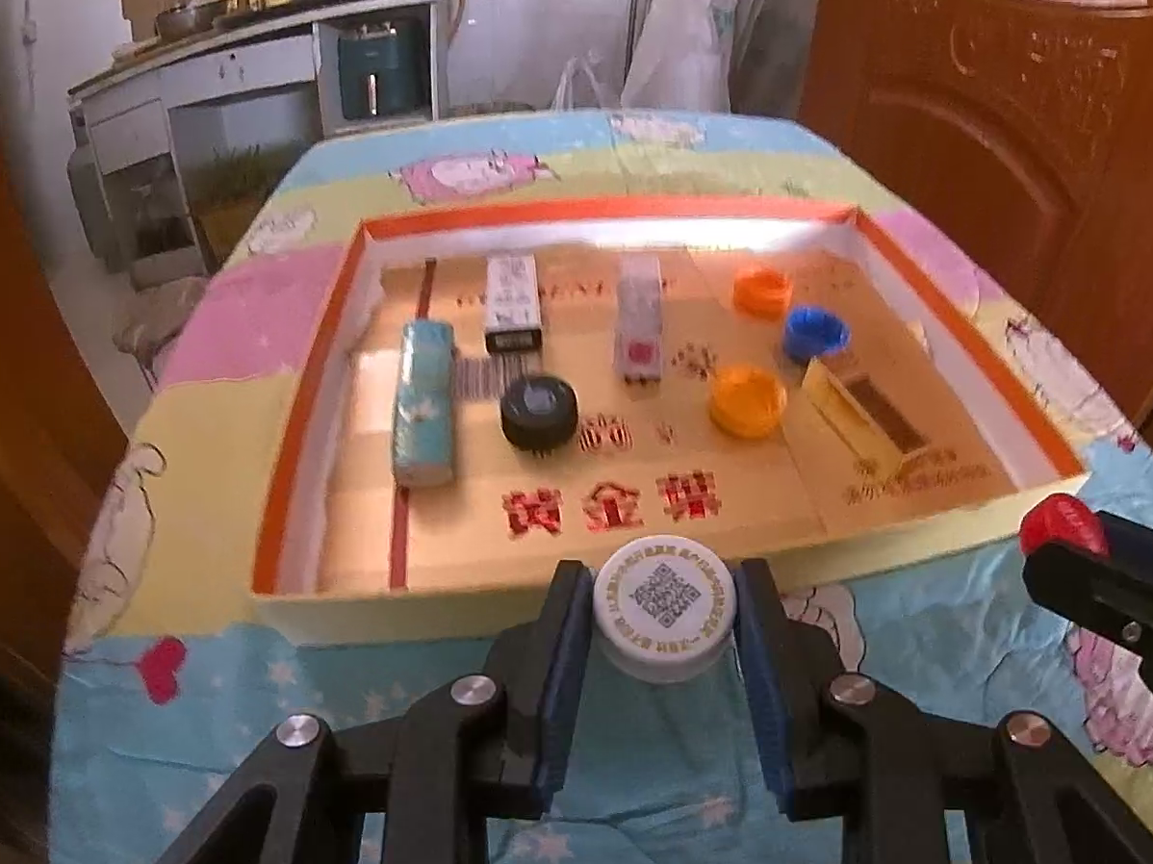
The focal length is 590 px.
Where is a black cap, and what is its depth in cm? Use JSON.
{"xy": [539, 414], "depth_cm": 21.3}
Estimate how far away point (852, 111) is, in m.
0.87
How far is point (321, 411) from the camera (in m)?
0.21
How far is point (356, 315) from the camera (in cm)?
26.1
